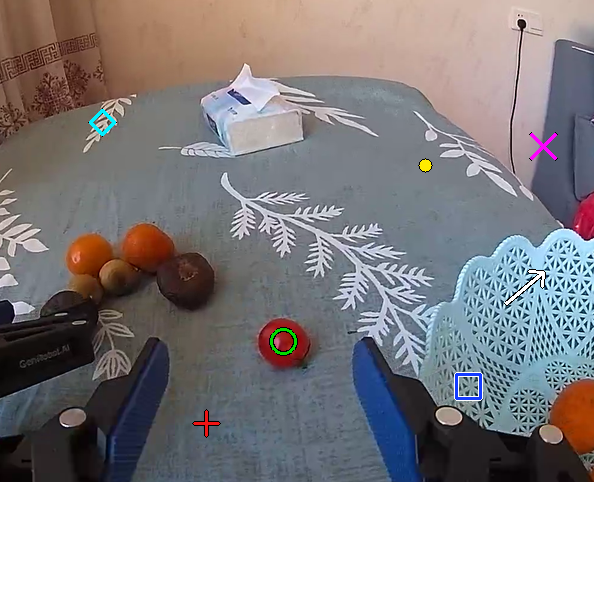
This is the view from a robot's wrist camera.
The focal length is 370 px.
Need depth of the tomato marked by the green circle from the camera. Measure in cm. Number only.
19.0
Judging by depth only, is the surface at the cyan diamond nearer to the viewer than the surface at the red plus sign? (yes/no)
no
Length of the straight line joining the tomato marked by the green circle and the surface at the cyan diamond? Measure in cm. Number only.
50.7
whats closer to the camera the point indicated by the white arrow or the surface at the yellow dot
point indicated by the white arrow
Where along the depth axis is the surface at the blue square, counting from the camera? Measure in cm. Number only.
16.5
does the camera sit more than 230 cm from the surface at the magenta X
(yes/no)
no
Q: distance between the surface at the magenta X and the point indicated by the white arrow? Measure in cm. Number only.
148.9
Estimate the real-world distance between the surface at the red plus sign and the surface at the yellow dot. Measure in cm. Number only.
32.7
